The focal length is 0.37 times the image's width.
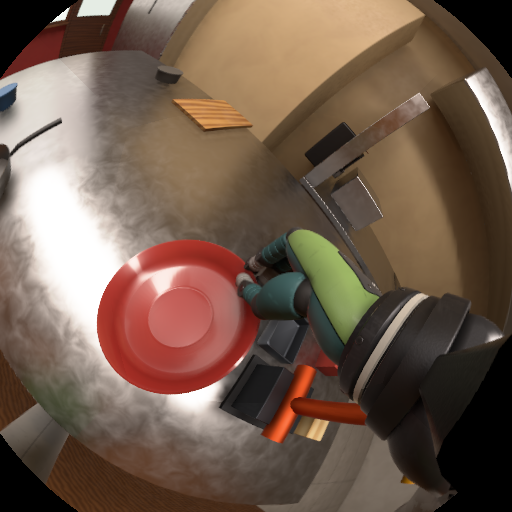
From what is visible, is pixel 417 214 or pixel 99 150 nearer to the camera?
pixel 99 150

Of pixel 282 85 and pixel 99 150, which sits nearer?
pixel 99 150

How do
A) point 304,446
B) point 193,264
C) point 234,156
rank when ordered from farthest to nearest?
1. point 234,156
2. point 304,446
3. point 193,264

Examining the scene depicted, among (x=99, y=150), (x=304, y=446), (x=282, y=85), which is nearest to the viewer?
(x=99, y=150)

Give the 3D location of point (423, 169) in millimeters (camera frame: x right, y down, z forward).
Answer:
(1619, -836, 1158)

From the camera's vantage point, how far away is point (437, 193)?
1181 mm

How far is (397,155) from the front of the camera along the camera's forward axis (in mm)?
1246

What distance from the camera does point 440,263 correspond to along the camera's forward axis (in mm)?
1496

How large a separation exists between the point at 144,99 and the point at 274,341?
3.892 ft

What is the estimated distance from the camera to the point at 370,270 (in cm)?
122.9

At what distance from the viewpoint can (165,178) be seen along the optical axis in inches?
20.22

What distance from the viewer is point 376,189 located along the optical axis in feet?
5.12

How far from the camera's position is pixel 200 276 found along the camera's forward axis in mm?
225

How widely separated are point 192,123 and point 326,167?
2.582ft

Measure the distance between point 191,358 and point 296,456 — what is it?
0.68 m

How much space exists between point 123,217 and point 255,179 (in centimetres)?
57.9

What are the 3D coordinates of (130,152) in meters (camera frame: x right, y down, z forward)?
(-0.417, -0.344, 0.458)

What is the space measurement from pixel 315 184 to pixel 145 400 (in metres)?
1.28

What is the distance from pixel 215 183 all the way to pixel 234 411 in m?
0.72

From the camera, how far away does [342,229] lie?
1.15 meters

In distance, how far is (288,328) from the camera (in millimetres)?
582

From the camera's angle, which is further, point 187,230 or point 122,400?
point 187,230

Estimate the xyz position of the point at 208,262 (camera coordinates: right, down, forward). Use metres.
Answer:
(-0.060, 0.008, 0.232)
